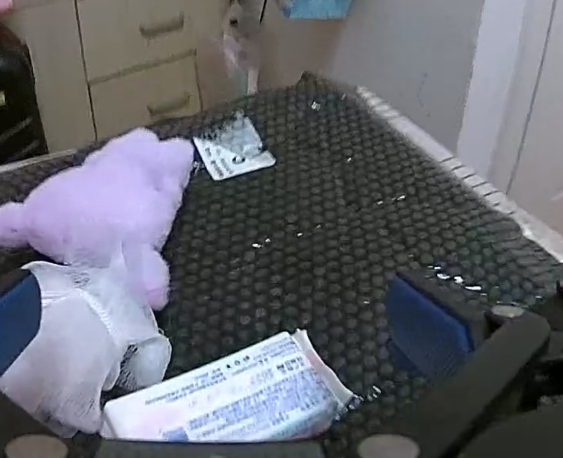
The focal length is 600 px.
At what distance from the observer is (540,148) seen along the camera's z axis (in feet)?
3.04

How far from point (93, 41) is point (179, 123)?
0.81 m

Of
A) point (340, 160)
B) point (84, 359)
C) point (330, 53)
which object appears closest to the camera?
point (84, 359)

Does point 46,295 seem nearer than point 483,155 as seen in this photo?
Yes

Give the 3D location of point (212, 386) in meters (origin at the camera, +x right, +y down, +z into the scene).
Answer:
(-0.025, 0.060, 0.223)

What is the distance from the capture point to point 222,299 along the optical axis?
0.28m

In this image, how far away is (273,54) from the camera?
3.860 ft

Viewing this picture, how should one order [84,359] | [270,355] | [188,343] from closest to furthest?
[84,359] → [270,355] → [188,343]

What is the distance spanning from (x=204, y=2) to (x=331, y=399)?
111.9cm

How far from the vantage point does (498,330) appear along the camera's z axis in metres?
0.10

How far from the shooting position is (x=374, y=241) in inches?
12.36

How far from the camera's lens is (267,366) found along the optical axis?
232mm

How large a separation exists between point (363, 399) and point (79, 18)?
3.303ft

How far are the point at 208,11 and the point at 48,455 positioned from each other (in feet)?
4.11

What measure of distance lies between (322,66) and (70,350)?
36.13 inches

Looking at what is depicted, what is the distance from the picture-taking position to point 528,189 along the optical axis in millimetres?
982

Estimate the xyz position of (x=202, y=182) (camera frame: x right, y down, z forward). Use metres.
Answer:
(-0.046, -0.027, 0.345)

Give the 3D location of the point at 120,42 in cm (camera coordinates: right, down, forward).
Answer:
(-31.8, -37.0, 112.1)

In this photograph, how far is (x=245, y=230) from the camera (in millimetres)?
317

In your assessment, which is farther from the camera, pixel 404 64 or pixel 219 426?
pixel 404 64

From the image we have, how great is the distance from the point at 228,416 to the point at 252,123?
22.0 centimetres

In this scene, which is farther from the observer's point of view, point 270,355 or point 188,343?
point 188,343

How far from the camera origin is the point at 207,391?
22.1 centimetres
